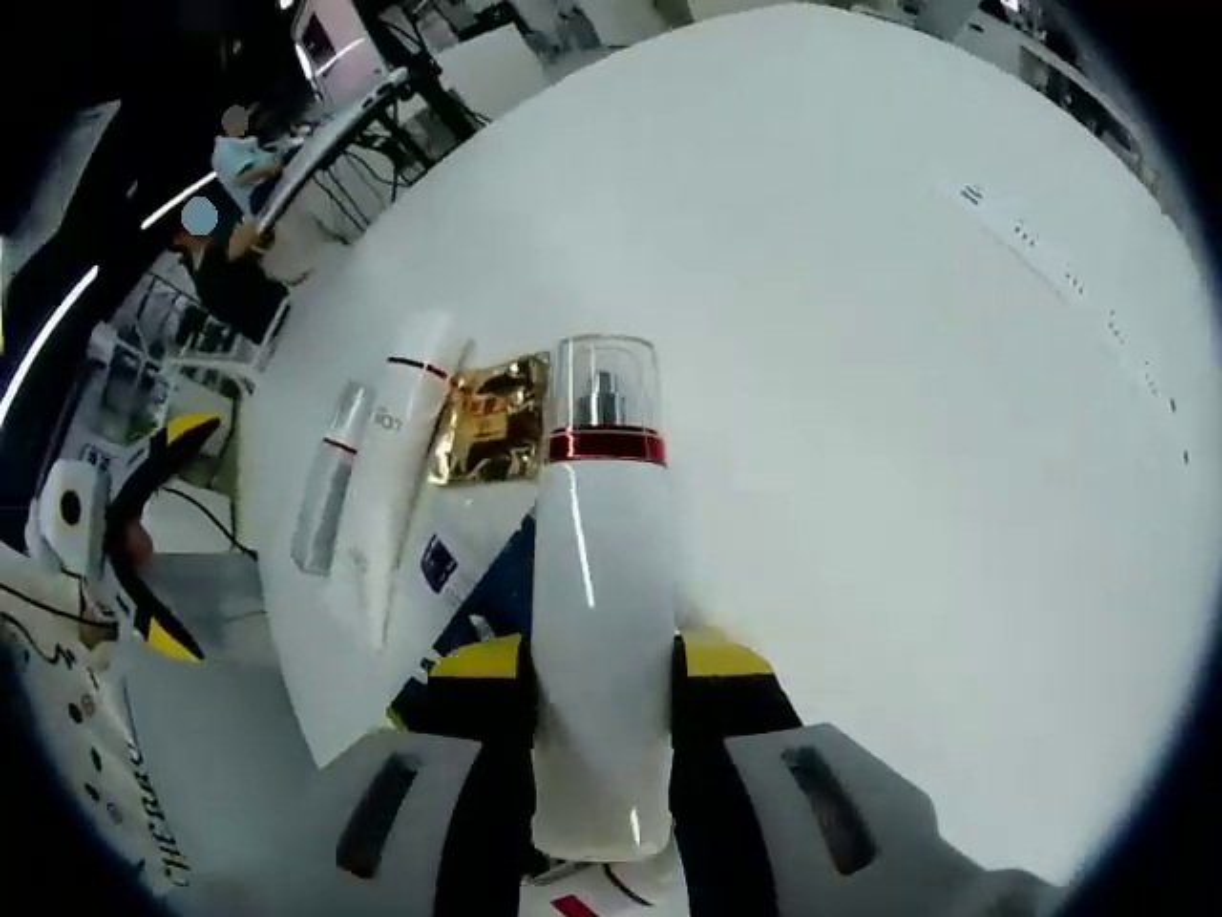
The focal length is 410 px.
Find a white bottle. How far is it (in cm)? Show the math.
Position in the image: (604, 543)
Endpoints: (533, 598), (674, 598)
Apparent span = 674 - 533 = 141 px
Actual span ~ 3.6 cm
Distance from the camera = focal length * actual span / apparent span = 410 * 3.6 / 141 = 10.5 cm
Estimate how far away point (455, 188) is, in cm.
31.2
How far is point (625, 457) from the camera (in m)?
0.10
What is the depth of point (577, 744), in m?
0.08
